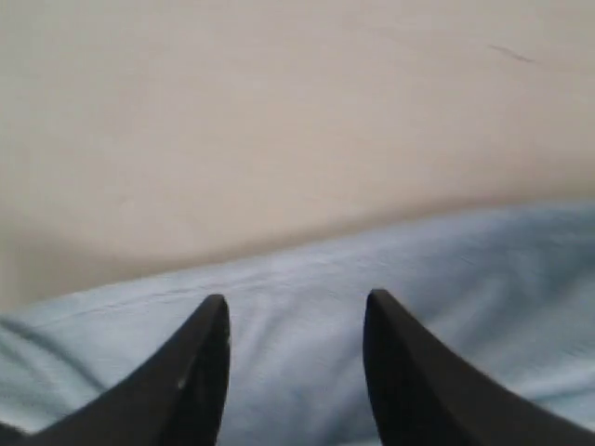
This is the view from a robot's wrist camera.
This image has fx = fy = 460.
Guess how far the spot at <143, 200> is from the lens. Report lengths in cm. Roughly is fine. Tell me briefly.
The z-distance from the camera to the spot at <143, 200> is 41 cm.
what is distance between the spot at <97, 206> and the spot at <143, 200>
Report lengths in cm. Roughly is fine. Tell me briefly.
The Euclidean distance from the spot at <97, 206> to the spot at <143, 200> measures 6 cm.
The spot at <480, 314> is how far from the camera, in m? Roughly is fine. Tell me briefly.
The camera sees the spot at <480, 314> at a depth of 0.27 m.
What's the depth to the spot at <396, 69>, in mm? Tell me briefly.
The range from the camera to the spot at <396, 69> is 290 mm.
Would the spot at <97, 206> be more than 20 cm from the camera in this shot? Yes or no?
Yes
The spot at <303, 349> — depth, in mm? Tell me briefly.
The z-distance from the camera to the spot at <303, 349> is 330 mm.
